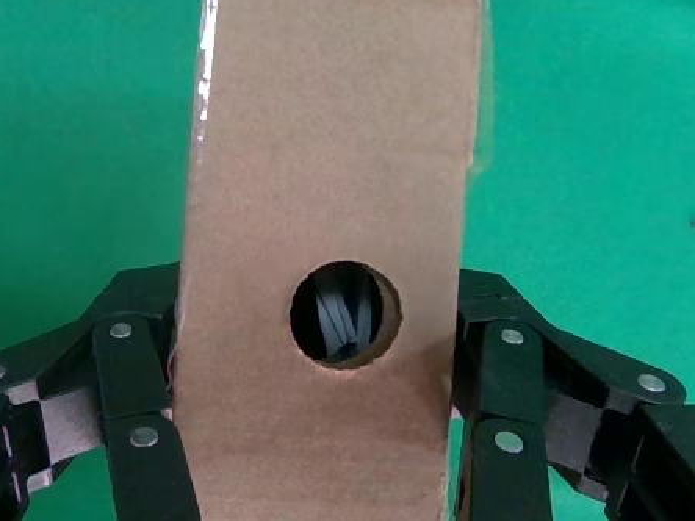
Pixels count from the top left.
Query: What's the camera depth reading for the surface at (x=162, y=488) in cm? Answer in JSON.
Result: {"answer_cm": 8.3}
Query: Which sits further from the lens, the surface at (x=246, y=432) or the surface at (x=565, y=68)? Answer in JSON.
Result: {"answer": "surface at (x=565, y=68)"}
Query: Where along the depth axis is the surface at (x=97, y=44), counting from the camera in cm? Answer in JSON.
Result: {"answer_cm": 33.9}
